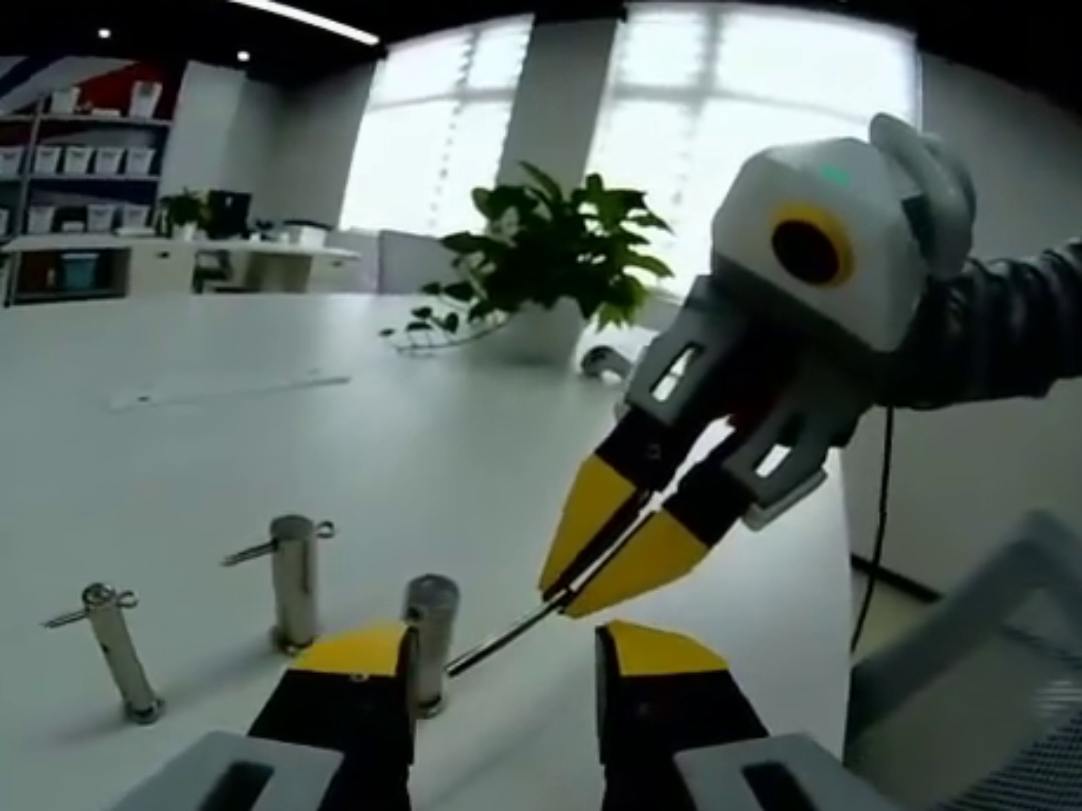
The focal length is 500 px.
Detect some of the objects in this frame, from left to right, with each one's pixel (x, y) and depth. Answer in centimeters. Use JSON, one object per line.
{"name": "white storage bin", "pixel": [99, 217], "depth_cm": 327.4}
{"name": "white storage bin", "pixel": [107, 158], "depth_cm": 312.3}
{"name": "white storage bin", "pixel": [137, 161], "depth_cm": 340.4}
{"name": "green potted plant", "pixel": [184, 212], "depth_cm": 256.9}
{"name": "green potted plant", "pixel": [546, 259], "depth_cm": 81.7}

